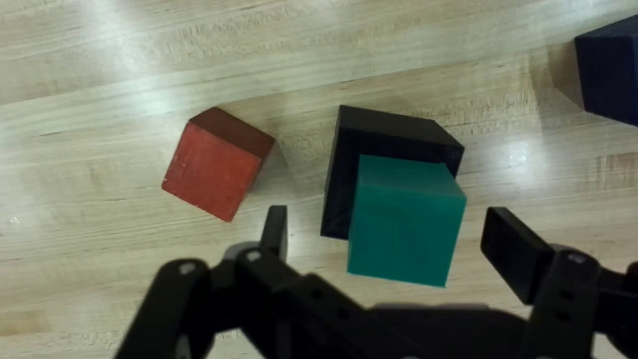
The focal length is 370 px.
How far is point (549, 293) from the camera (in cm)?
9.1
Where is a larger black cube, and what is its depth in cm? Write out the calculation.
Location: (608, 45)
Edges: (606, 26), (606, 116)
Size in pixels = 116 - 26 = 90 px
Real size ≈ 5.2 cm
Distance = focal length · real size / size in pixels = 370 · 5.2 / 90 = 21.4 cm
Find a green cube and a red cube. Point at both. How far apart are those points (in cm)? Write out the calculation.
Green cube: at (410, 200), depth ≈ 15.0 cm
Red cube: at (222, 151), depth ≈ 22.1 cm
Gap in the image plane ≈ 10.0 cm
Depth gap = 22.1 - 15.0 = 7.1 cm
Total distance = √(gap in the image plane² + depth gap²) = √(10.0² + 7.1²) = 12.3 cm
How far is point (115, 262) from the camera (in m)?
0.321
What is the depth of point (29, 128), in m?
0.281
